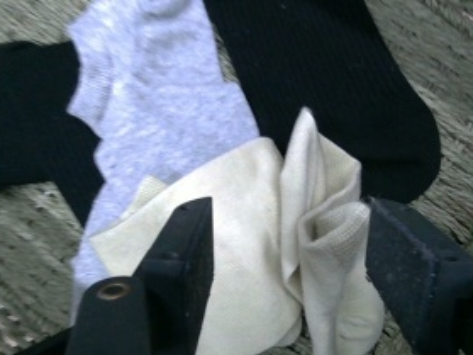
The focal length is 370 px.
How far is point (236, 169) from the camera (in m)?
0.149
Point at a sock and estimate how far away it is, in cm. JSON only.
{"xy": [312, 61], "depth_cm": 17.9}
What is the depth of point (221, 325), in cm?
15.5
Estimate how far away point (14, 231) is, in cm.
19.4
